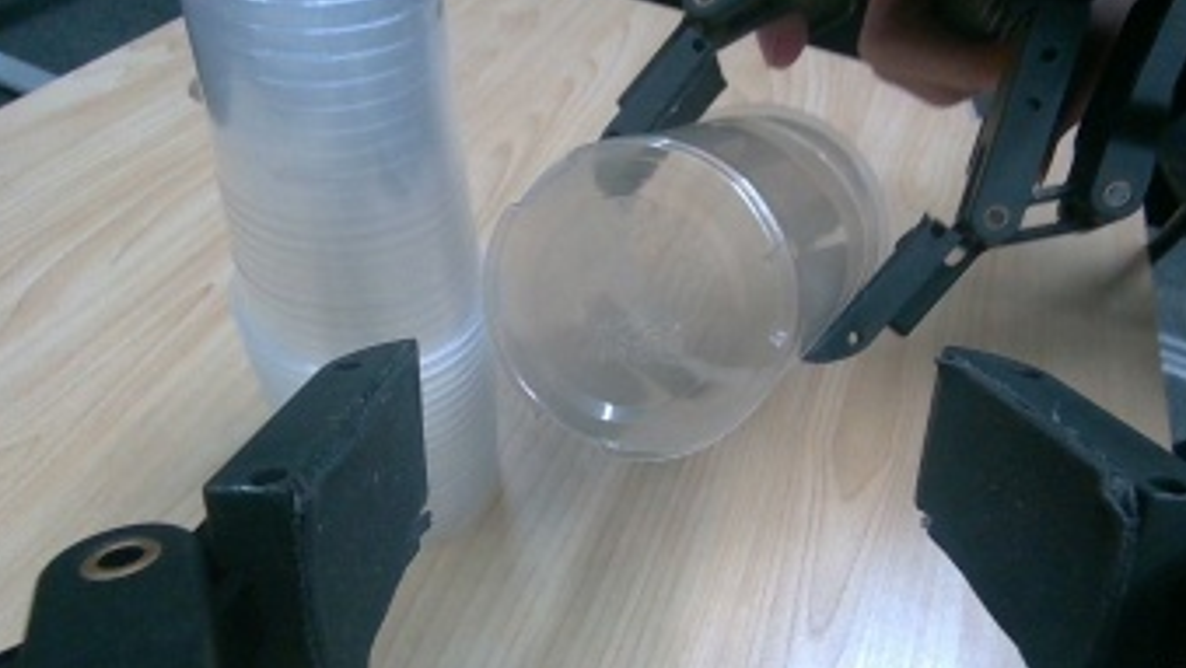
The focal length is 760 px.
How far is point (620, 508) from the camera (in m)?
0.278
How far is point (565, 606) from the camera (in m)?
0.251
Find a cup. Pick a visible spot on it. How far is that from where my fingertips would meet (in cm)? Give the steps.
Where the fingertips would meet: at (669, 421), depth ≈ 11.4 cm
Cup: at (683, 250), depth ≈ 11.4 cm
Ahead = object depth - fingertip depth = 11.4 - 11.4 = 0.0 cm
Right of the fingertips ≈ 0.2 cm
Down from the fingertips ≈ -2.6 cm
Distance = √(ahead² + right² + down²) = √(0.0² + 0.2² + (-2.6)²) = 2.6 cm
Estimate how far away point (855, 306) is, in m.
0.160
